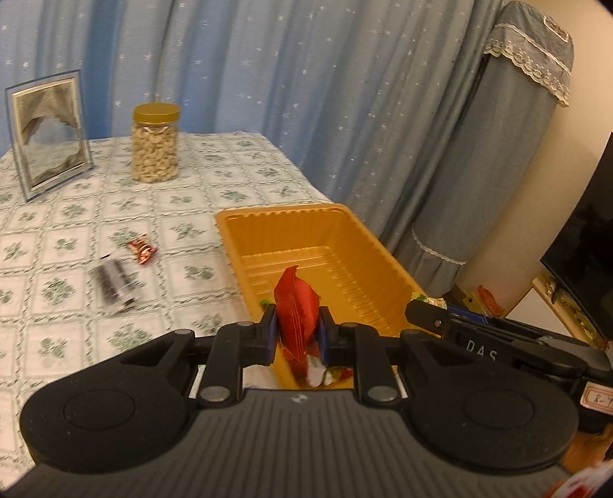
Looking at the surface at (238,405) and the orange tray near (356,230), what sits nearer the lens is the surface at (238,405).
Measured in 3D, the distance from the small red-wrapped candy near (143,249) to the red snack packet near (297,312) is 30.2 cm.
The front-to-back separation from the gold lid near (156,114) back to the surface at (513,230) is 77.1 cm.
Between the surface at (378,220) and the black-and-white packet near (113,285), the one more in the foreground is the black-and-white packet near (113,285).
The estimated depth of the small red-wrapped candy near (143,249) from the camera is 34.7 cm.
